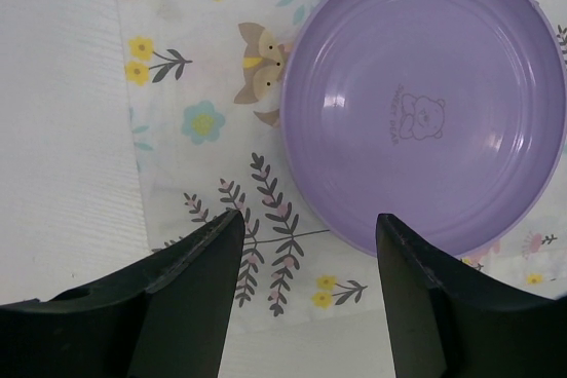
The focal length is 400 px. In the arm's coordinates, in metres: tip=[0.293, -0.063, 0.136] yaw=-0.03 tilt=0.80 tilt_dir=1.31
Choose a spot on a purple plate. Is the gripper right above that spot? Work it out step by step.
Purple plate: at (425, 101)
Spot straight below the gripper: (274, 181)
Error right in the picture ≈ 0.103 m
Error up in the picture ≈ 0.054 m
Picture right, in the arm's axes = (cos(yaw), sin(yaw)) = (cos(-0.03), sin(-0.03)) = (1.000, -0.030)
Picture up, in the arm's axes = (-sin(yaw), cos(yaw)) = (0.030, 1.000)
Move = error right * picture right + error up * picture up = 0.103 * (1.000, -0.030) + 0.054 * (0.030, 1.000) = (0.105, 0.051) m
New position = tip + move = (0.293, -0.063) + (0.105, 0.051) = (0.398, -0.012) m
Distance to move = sqrt(0.105^2 + 0.051^2) = 0.117 m
Lined up (within 0.02 m)? 0.117 >= 0.02, so no
